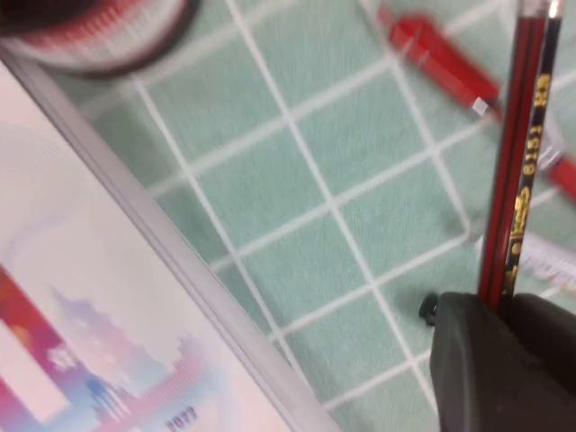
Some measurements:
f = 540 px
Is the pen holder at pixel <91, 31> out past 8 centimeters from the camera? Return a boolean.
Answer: True
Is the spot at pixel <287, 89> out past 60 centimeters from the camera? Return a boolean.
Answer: False
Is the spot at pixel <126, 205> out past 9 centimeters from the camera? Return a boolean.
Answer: True
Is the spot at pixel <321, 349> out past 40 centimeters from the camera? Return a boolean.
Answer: False
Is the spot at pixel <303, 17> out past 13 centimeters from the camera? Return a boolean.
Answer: True
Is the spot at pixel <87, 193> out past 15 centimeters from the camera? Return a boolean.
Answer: True
